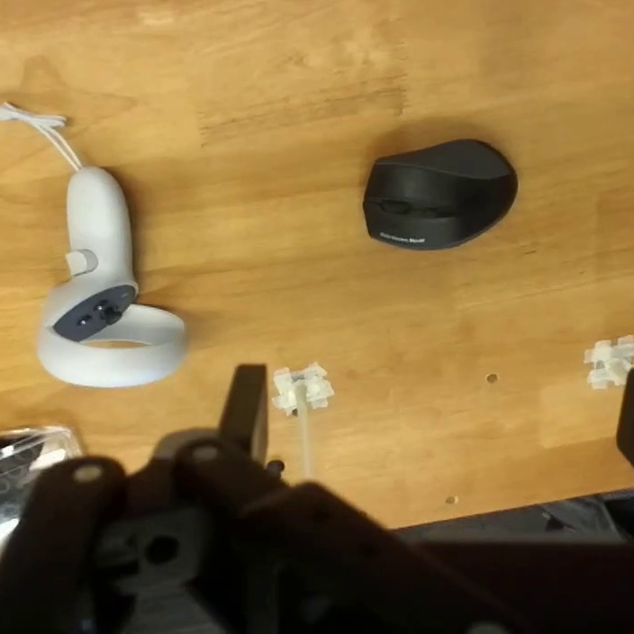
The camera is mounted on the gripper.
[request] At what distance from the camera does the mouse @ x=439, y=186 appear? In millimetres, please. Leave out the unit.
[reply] 415
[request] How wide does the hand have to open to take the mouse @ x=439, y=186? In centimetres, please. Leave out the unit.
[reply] 6.6
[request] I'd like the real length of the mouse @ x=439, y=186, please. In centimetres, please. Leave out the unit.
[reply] 10.1
